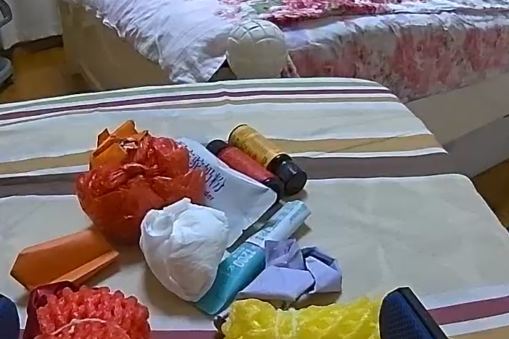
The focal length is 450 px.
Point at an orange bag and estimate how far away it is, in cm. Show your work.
Location: (141, 173)
Edge pixels: (84, 210), (183, 147)
Size in pixels = √((183 − 84)² + (210 − 147)²) = 117 px
Real size ≈ 7.5 cm
Depth = focal length × real size / size in pixels = 450 × 7.5 / 117 = 28.8 cm
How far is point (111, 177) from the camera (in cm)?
26.2
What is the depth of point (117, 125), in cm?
41.4
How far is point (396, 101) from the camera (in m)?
0.432
